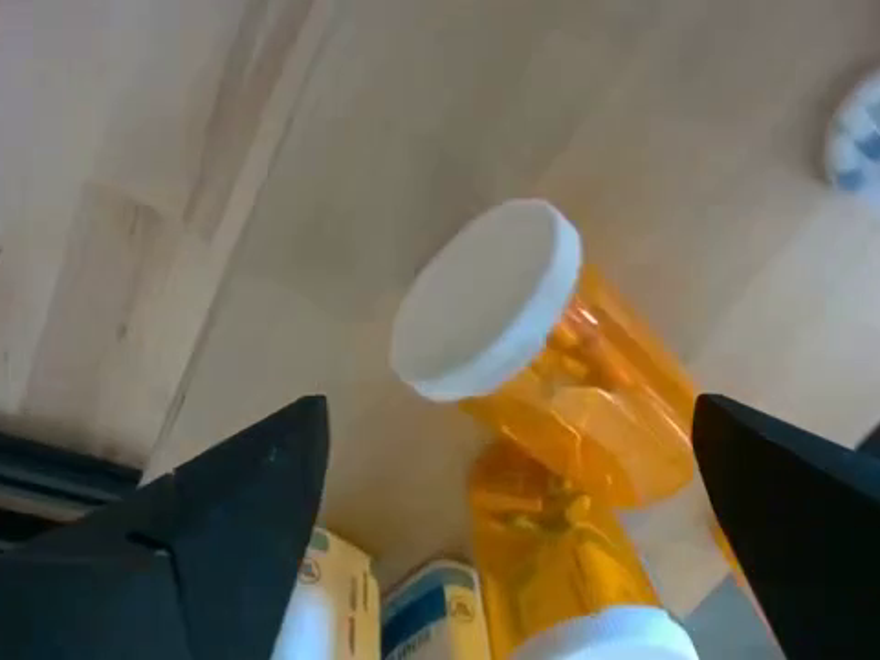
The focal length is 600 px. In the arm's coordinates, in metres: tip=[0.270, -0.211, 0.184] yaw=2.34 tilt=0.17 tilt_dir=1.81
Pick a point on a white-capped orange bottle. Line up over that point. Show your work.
White-capped orange bottle: pixel (589, 402)
Spot straight below the gripper: (482, 315)
Error right in the picture ≈ 0.021 m
Error up in the picture ≈ -0.012 m
Picture right, in the arm's axes = (cos(yaw), sin(yaw)) = (cos(2.34), sin(2.34)) = (-0.696, 0.718)
Picture up, in the arm's axes = (-sin(yaw), cos(yaw)) = (-0.718, -0.696)
Move = error right × picture right + error up × picture up = 0.021 × (-0.696, 0.718) + (-0.012) × (-0.718, -0.696) = (-0.006, 0.023) m
Goal = tip + move = (0.270, -0.211) + (-0.006, 0.023) = (0.264, -0.188) m
Length of the move = √((-0.006)² + 0.023²) = 0.024 m
Already lined up (within 0.02 m)? 0.024 ≥ 0.02, so no
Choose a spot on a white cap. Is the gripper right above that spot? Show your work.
White cap: pixel (633, 633)
Spot straight below the gripper: (482, 315)
Error right in the picture ≈ 0.024 m
Error up in the picture ≈ -0.050 m
Picture right, in the arm's axes = (cos(yaw), sin(yaw)) = (cos(2.34), sin(2.34)) = (-0.696, 0.718)
Picture up, in the arm's axes = (-sin(yaw), cos(yaw)) = (-0.718, -0.696)
Move = error right × picture right + error up × picture up = 0.024 × (-0.696, 0.718) + (-0.050) × (-0.718, -0.696) = (0.019, 0.052) m
Goal = tip + move = (0.270, -0.211) + (0.019, 0.052) = (0.289, -0.159) m
Length of the move = √(0.019² + 0.052²) = 0.055 m
Lined up (within 0.02 m)? 0.055 ≥ 0.02, so no
